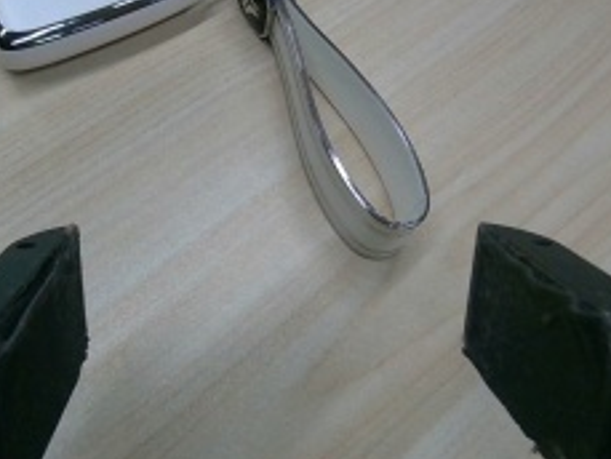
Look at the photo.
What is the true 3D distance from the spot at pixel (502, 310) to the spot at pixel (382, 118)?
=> Approx. 0.072 meters
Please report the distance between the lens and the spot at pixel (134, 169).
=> Approx. 0.141 meters
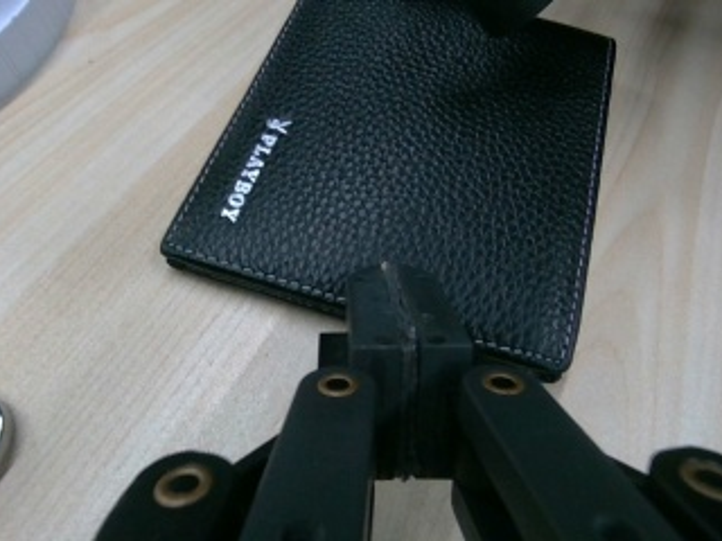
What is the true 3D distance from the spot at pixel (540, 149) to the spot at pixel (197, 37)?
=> Approx. 0.121 meters
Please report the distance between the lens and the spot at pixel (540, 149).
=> Approx. 0.135 meters
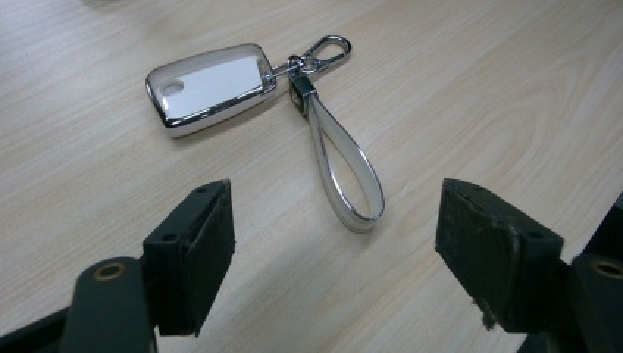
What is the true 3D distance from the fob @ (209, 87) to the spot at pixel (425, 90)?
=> Approx. 0.128 meters
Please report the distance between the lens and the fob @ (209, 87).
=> Approx. 0.165 meters
